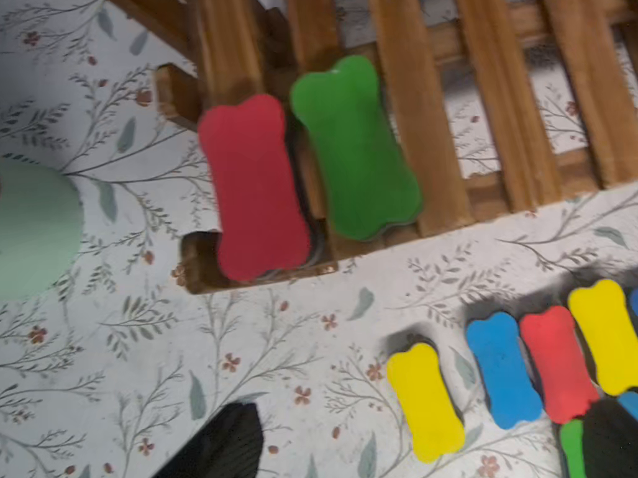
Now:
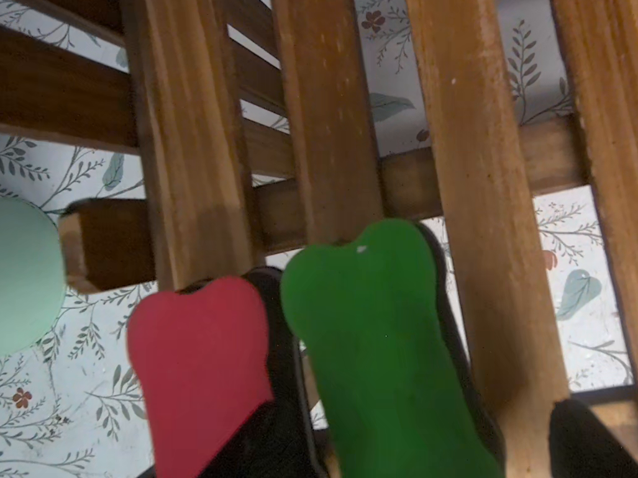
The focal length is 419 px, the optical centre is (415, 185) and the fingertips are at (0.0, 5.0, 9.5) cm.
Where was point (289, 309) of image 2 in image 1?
[295, 105]
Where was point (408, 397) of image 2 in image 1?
[364, 145]
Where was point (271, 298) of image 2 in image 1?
[285, 103]
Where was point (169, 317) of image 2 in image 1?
[226, 119]
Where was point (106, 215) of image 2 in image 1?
[179, 75]
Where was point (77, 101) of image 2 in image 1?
[150, 22]
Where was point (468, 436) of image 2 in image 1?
[397, 161]
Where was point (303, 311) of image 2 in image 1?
[304, 105]
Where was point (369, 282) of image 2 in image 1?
[341, 87]
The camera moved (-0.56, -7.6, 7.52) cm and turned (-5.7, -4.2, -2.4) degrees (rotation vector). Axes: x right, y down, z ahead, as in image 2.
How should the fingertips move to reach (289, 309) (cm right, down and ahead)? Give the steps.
Match in image 1: (295, 105)
Lens distortion: small
With the camera's turn undone = (295, 105) rotated by (5.7, 4.2, 2.4) degrees = (329, 58)
Disparity in y = 58 - 309 = -251 px
Pixels from centre = 58 - 185 = -127 px
Depth = (focal length · move down - pixels from centre · move ahead) / disparity = (419 · (-7.6) - (-127) · 7.52) / (-251) = (-3184.4 - (-955.04)) / (-251) = -2229.36 / (-251) = 8.9 cm
Right of the camera = (x - centre x) · depth / focal length = (289 - 415) · 8.9 / 419 = -2.7 cm
Down from the camera = (y - centre y) · depth / focal length = (309 - 185) · 8.9 / 419 = 2.6 cm
Offset = (right, down, depth) - fingertips = (-2.7, 2.6, 8.9) - (0.0, 5.0, 9.5) = (-2.7, -2.4, -0.6) cm
Would closing now pinch that exact spot? no
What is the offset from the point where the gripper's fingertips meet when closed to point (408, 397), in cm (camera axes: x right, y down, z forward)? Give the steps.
Match in image 1: (364, 145)
Lens distortion: small
With the camera's turn undone = (364, 145) rotated by (5.7, 4.2, 2.4) degrees = (397, 101)
Disparity in y = 101 - 397 = -296 px
Pixels from centre = 101 - 185 = -84 px
Depth = (focal length · move down - pixels from centre · move ahead) / disparity = (419 · (-7.6) - (-84) · 7.52) / (-296) = (-3184.4 - (-631.68)) / (-296) = -2552.72 / (-296) = 8.6 cm
Right of the camera ≈ -0.1 cm
Down from the camera ≈ 4.1 cm
Offset = (right, down, depth) - fingertips = (-0.1, 4.1, 8.6) - (0.0, 5.0, 9.5) = (-0.1, -0.9, -0.9) cm
Would closing now pinch that exact spot? maybe
